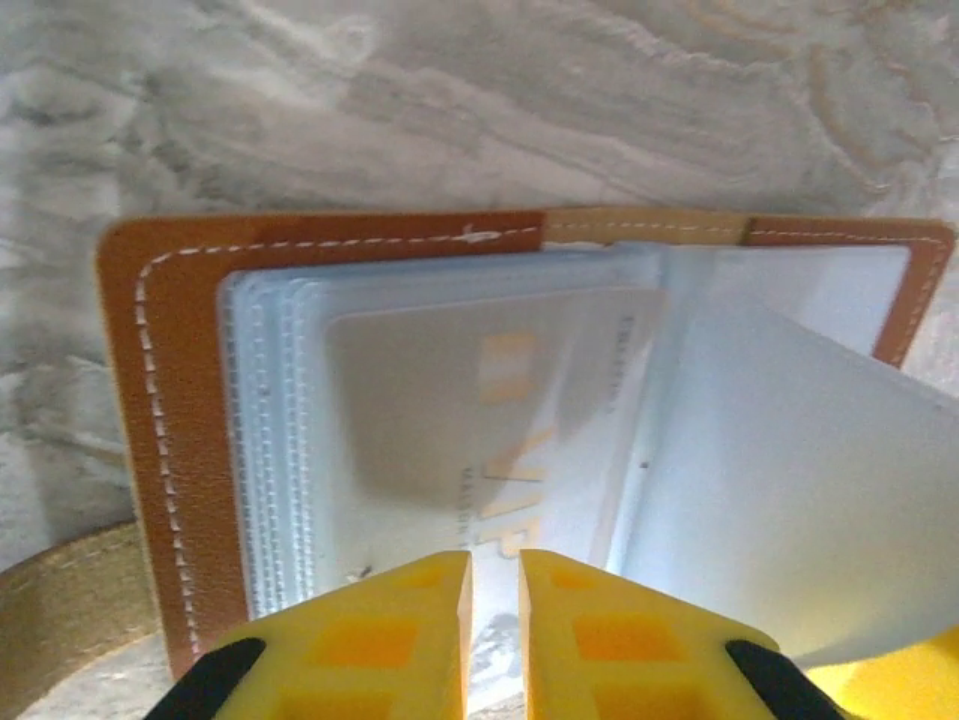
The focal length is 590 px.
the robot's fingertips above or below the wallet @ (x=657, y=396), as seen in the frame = below
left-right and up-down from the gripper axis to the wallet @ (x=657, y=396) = right 3 cm, up 2 cm
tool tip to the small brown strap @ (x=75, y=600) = 6 cm
